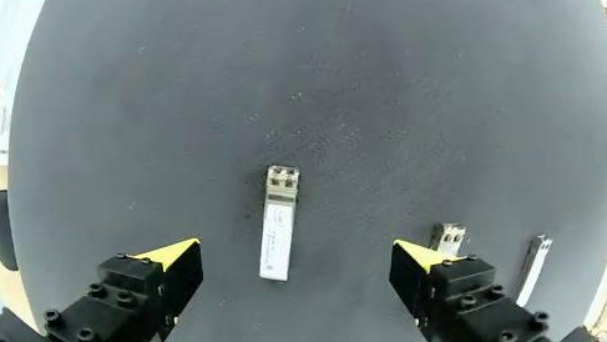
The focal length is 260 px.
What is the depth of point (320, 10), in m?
0.130
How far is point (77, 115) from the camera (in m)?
0.136
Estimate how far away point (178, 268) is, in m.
0.081
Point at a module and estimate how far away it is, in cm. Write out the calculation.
Pixel: (277, 240)
Edge pixels: (263, 221), (293, 225)
Size in pixels = √((293 − 263)² + (225 − 221)²) = 30 px
Physical size ≈ 1.4 cm
Depth = focal length × physical size ÷ size in pixels = 260 × 1.4 ÷ 30 = 12.1 cm
